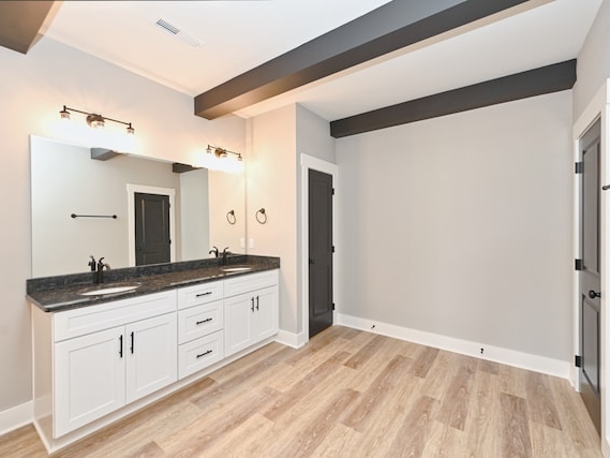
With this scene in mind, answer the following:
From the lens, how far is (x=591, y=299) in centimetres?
207

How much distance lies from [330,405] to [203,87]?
2.61 metres

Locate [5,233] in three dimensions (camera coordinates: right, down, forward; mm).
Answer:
(-1918, 28, 1823)

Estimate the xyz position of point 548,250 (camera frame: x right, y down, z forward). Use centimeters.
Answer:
(217, 19, 259)

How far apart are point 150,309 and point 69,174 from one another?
3.75 feet

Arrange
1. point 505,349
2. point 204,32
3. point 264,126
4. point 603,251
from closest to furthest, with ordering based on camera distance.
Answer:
point 204,32, point 603,251, point 505,349, point 264,126

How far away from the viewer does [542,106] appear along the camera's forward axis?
8.51 feet

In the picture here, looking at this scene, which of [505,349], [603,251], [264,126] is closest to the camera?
[603,251]

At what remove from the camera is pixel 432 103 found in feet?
9.75

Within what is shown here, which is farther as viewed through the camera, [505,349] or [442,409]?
[505,349]

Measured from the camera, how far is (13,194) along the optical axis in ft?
6.08

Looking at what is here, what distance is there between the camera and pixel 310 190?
339cm

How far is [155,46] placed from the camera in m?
0.92

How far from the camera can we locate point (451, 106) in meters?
2.87

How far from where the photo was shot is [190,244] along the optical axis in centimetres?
290

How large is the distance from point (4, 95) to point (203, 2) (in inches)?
82.8

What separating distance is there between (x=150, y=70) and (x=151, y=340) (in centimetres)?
177

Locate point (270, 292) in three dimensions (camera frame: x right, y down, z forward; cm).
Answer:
(-38, 70, 316)

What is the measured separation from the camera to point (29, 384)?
191 centimetres

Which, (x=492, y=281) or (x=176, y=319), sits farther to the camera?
(x=492, y=281)

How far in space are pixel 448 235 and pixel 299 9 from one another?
2.50 m

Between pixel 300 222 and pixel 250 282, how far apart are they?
0.84 meters
